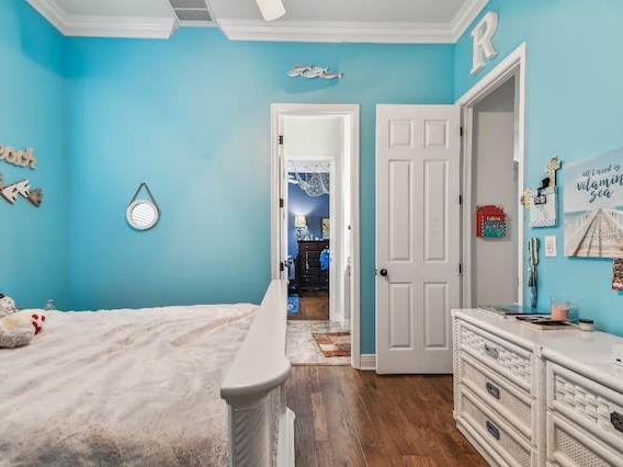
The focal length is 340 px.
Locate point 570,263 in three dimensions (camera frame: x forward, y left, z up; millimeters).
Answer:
(1697, -1261, -147)

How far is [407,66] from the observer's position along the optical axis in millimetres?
2980

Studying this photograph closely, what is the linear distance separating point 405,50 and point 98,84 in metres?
2.62

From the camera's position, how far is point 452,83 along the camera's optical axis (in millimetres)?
3007

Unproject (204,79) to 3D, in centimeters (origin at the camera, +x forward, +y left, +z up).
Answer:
(285, 90, 130)

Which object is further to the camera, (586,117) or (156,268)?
(156,268)

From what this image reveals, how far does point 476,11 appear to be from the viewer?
2589 mm

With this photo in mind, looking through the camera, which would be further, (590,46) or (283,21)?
(283,21)

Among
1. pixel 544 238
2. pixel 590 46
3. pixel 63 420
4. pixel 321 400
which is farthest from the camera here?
pixel 321 400

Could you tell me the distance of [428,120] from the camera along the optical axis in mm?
2878

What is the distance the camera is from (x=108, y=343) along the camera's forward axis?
1.27 m

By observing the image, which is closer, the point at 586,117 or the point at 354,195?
the point at 586,117

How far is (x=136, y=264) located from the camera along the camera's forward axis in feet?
9.30

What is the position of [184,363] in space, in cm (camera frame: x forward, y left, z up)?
(108, 41, -42)

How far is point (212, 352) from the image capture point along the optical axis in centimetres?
118

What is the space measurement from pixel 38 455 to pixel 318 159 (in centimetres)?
432

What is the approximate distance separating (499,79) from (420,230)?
3.97ft

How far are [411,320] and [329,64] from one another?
7.51ft

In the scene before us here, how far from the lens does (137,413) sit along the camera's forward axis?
0.76m

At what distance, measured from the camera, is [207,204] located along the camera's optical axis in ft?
9.42

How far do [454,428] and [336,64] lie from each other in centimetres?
283

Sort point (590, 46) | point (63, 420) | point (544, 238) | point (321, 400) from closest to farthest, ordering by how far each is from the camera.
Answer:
1. point (63, 420)
2. point (590, 46)
3. point (544, 238)
4. point (321, 400)

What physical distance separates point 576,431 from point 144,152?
314 centimetres
